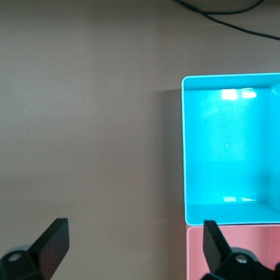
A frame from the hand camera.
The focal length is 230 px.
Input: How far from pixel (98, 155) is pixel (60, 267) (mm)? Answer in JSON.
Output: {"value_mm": 324}
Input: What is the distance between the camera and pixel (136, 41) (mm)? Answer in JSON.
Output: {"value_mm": 570}
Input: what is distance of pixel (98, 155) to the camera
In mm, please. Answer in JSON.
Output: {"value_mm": 598}
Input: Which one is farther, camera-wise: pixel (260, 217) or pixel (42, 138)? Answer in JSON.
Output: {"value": "pixel (42, 138)"}
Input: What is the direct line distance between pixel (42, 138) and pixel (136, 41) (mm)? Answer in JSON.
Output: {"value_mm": 346}
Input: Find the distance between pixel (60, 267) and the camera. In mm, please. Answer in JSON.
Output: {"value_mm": 627}
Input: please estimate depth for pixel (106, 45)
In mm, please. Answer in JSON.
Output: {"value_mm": 577}
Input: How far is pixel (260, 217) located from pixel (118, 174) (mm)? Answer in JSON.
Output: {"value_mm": 350}
